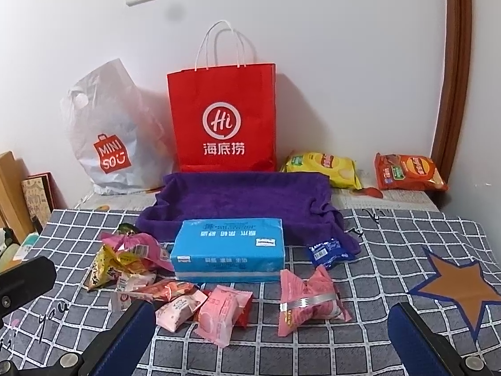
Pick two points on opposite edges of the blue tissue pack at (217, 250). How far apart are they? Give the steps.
Real span: about 15.4 cm
Endpoints: (171, 251), (284, 249)
Span in pixels = sqrt((284 - 171)^2 + (251 - 249)^2) = 113 px
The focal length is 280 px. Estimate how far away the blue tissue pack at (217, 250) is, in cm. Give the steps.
Depth = focal length * real span / span in pixels = 280 * 15.4 / 113 = 38.2 cm
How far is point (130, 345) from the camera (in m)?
0.082
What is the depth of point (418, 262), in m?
0.402
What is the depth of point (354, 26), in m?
0.509
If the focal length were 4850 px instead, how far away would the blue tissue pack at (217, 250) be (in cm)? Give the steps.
Depth = focal length * real span / span in pixels = 4850 * 15.4 / 113 = 661.0 cm
